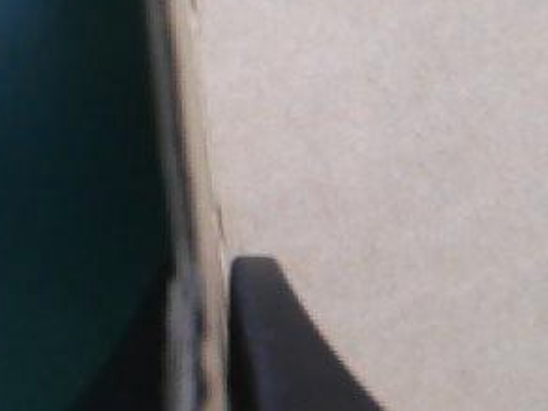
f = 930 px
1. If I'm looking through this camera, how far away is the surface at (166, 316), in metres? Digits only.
0.101
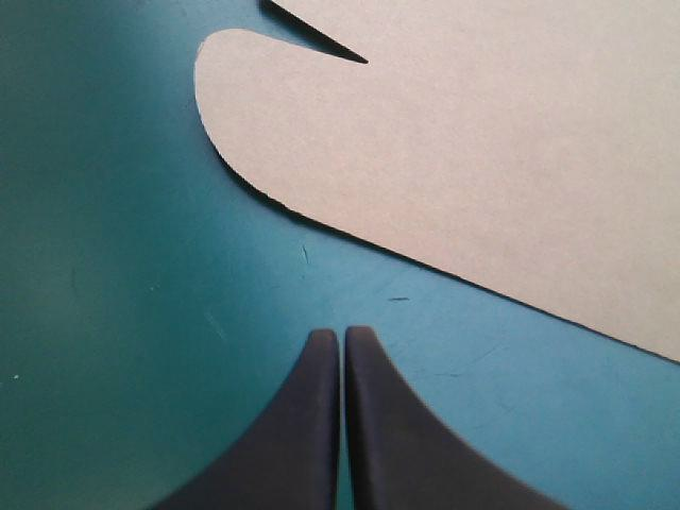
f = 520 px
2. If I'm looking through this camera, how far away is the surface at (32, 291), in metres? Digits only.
0.268
